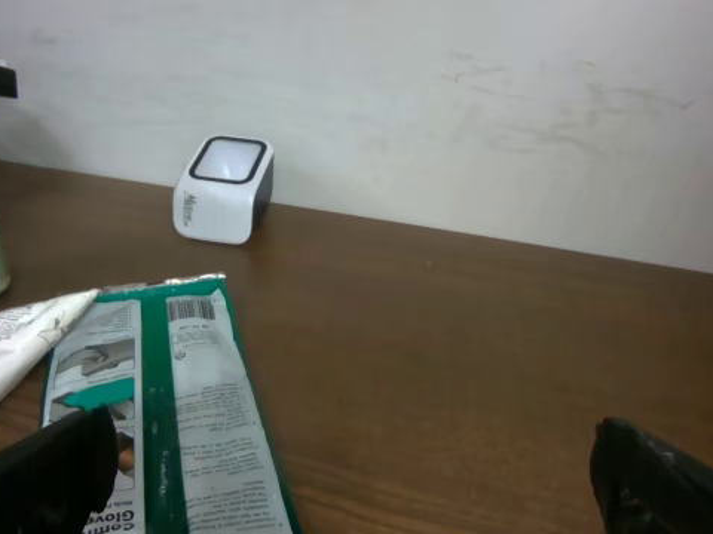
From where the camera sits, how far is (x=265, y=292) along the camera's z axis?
46.0 cm

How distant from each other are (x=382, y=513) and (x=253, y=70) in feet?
1.68

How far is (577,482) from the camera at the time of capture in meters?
0.30

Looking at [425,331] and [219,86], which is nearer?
[425,331]

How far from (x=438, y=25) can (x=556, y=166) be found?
0.684 feet

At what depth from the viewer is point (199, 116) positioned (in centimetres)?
62.3

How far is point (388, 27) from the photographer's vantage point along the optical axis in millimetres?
531

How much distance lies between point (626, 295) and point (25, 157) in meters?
0.83

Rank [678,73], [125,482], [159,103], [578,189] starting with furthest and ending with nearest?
1. [159,103]
2. [578,189]
3. [678,73]
4. [125,482]

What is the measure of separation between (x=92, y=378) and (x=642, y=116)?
57.7cm

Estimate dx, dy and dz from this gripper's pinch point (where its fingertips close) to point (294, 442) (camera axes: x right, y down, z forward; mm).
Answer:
(-36, 78, 211)

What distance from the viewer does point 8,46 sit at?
0.63 m

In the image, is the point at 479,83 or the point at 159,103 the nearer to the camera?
the point at 479,83

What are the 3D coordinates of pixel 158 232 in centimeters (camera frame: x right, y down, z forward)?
(-22.9, -4.0, 54.9)

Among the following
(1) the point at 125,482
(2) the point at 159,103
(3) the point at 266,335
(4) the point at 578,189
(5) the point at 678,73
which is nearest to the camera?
(1) the point at 125,482

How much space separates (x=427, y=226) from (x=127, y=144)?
16.96 inches

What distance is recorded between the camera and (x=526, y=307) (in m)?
0.48

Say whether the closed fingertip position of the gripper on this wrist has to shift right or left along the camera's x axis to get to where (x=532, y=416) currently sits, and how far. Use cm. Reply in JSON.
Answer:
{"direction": "right", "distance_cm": 13.0}

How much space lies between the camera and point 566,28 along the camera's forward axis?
497 mm

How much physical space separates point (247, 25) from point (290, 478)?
501 mm

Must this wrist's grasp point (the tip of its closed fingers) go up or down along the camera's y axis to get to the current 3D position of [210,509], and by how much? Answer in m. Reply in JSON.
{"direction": "down", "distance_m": 0.091}

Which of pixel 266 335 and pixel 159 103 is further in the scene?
pixel 159 103

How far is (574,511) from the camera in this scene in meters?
0.29

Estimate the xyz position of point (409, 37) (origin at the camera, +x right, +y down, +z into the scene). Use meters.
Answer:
(0.058, -0.253, 0.531)

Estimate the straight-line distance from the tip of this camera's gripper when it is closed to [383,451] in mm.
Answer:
230

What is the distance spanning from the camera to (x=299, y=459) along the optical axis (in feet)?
0.97

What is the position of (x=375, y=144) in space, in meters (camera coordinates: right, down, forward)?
(0.022, -0.151, 0.597)
